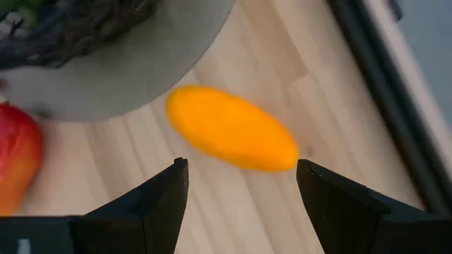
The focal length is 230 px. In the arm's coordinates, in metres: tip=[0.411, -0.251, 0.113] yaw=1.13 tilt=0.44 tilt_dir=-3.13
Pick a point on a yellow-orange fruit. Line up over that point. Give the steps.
Yellow-orange fruit: at (227, 127)
Spot straight below the gripper: (255, 157)
Error right in the image ≈ -0.020 m
Error up in the image ≈ 0.021 m
Image right, in the arm's axes = (cos(yaw), sin(yaw)) = (cos(1.13), sin(1.13)) = (0.427, 0.904)
Image up, in the arm's axes = (-sin(yaw), cos(yaw)) = (-0.904, 0.427)
Move = error right × image right + error up × image up = -0.020 × (0.427, 0.904) + 0.021 × (-0.904, 0.427) = (-0.028, -0.009) m
Target = tip + move = (0.411, -0.251) + (-0.028, -0.009) = (0.383, -0.260) m
Length of the move = √((-0.028)² + (-0.009)²) = 0.029 m
Already lined up (within 0.02 m)? 0.029 ≥ 0.02, so no
